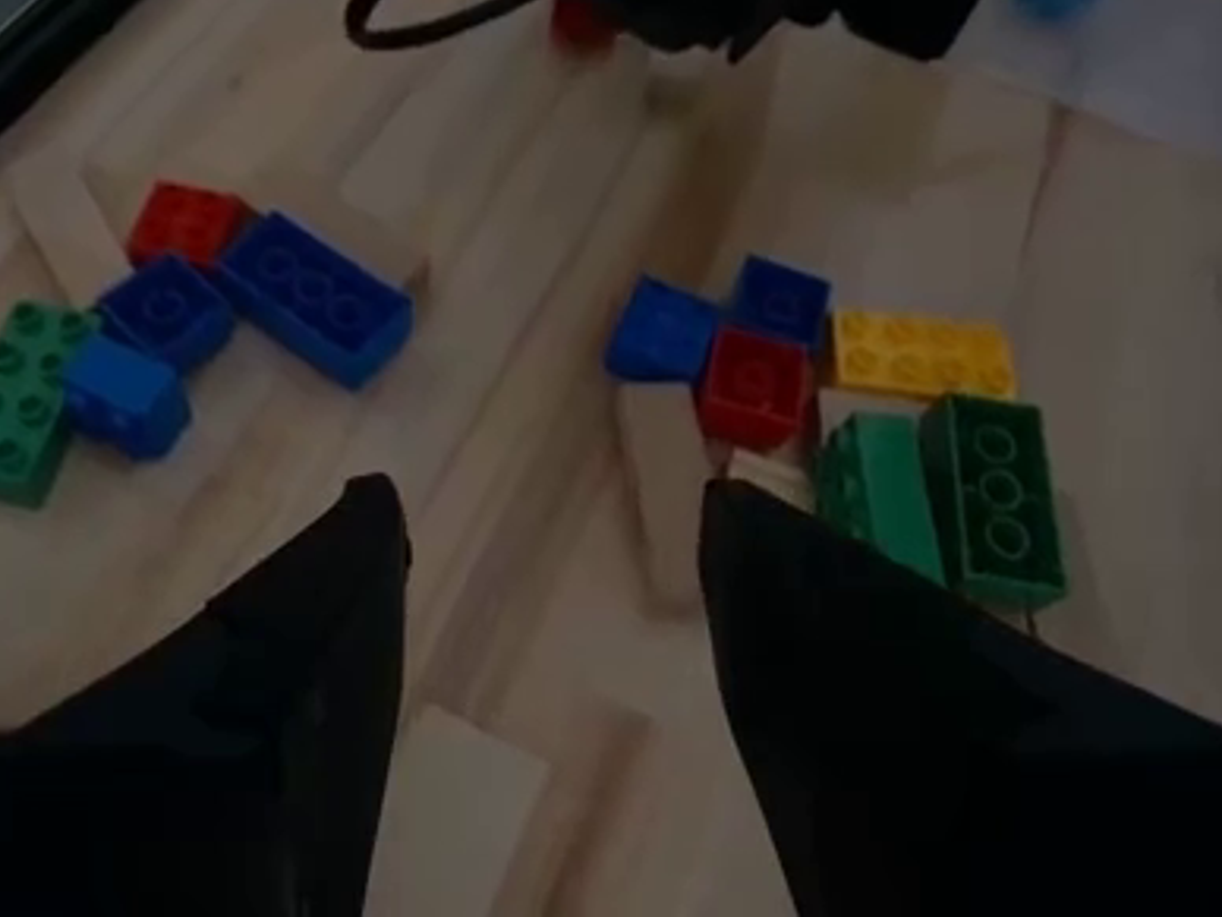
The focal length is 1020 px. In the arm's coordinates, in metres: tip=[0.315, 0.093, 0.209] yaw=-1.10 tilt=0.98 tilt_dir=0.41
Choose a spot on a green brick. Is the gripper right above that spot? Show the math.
Green brick: pixel (867, 490)
Spot straight below the gripper: (445, 875)
Offset right in the image ≈ 0.121 m
Offset up in the image ≈ 0.096 m
Image right, in the arm's axes = (cos(yaw), sin(yaw)) = (cos(-1.10), sin(-1.10)) = (0.454, -0.891)
Image up, in the arm's axes = (-sin(yaw), cos(yaw)) = (0.891, 0.454)
Move = offset right × image right + offset up × image up = 0.121 × (0.454, -0.891) + 0.096 × (0.891, 0.454) = (0.140, -0.064) m
New position = tip + move = (0.315, 0.093) + (0.140, -0.064) = (0.455, 0.029) m
Length of the move = √(0.140² + (-0.064)²) = 0.154 m
Lined up (within 0.02 m)? 0.154 ≥ 0.02, so no
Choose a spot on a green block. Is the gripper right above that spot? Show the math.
Green block: pixel (981, 433)
Spot straight below the gripper: (445, 875)
Offset right in the image ≈ 0.166 m
Offset up in the image ≈ 0.122 m
Image right, in the arm's axes = (cos(yaw), sin(yaw)) = (cos(-1.10), sin(-1.10)) = (0.454, -0.891)
Image up, in the arm's axes = (-sin(yaw), cos(yaw)) = (0.891, 0.454)
Move = offset right × image right + offset up × image up = 0.166 × (0.454, -0.891) + 0.122 × (0.891, 0.454) = (0.184, -0.093) m
New position = tip + move = (0.315, 0.093) + (0.184, -0.093) = (0.499, 0.000) m
Length of the move = √(0.184² + (-0.093)²) = 0.206 m
Lined up (within 0.02 m)? 0.206 ≥ 0.02, so no
